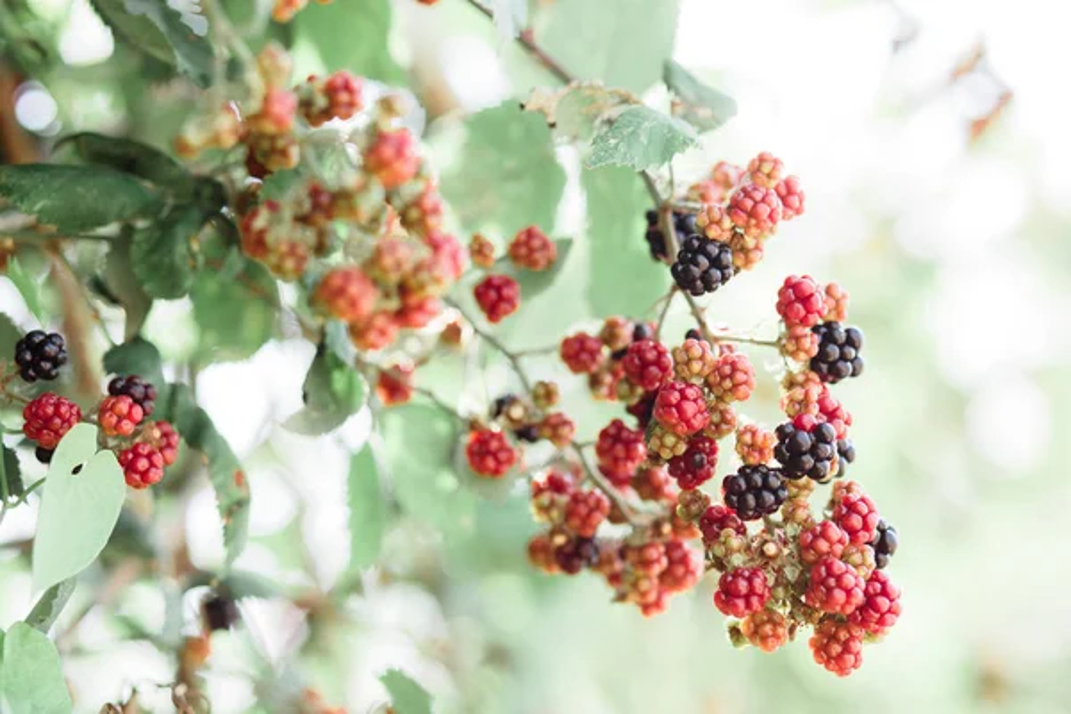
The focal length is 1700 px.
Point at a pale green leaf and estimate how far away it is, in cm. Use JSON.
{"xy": [75, 507], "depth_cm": 41.7}
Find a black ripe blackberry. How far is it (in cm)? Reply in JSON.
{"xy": [805, 450], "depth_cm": 43.1}
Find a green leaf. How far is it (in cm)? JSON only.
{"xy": [218, 464], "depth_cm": 47.6}
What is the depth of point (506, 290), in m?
0.52
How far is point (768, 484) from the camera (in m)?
0.43
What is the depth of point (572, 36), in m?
0.55
